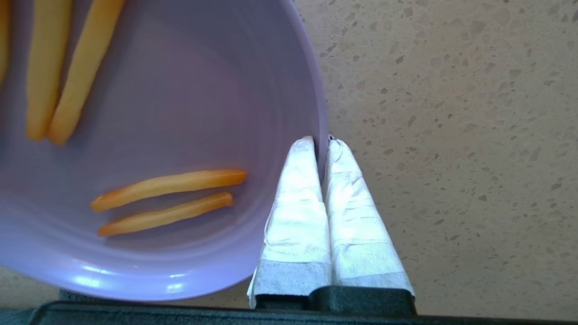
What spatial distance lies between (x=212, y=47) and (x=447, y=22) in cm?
9.4

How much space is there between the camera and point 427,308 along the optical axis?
18.6 centimetres

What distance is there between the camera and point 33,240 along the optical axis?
0.165m

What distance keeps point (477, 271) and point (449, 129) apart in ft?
0.308

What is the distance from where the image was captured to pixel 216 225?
0.162m

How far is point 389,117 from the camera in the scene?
130 millimetres

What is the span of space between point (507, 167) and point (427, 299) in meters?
0.098

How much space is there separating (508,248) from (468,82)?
3.89 inches

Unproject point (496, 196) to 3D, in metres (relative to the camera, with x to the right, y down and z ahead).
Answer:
(0.101, 0.016, 0.142)

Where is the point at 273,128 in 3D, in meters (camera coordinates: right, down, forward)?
(-0.007, -0.016, 0.135)

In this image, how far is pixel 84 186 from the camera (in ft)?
0.529

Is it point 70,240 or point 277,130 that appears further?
point 70,240

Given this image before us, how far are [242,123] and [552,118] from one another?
13.4 centimetres

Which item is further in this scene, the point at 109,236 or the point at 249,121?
the point at 109,236

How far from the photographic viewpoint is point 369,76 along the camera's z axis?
122mm

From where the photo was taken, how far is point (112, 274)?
0.166 metres

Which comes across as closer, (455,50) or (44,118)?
(455,50)

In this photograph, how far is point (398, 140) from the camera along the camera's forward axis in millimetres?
134

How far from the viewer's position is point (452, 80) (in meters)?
0.119

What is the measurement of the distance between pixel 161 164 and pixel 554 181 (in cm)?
19.2

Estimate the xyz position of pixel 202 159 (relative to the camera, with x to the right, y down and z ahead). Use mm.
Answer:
(-44, -2, 148)
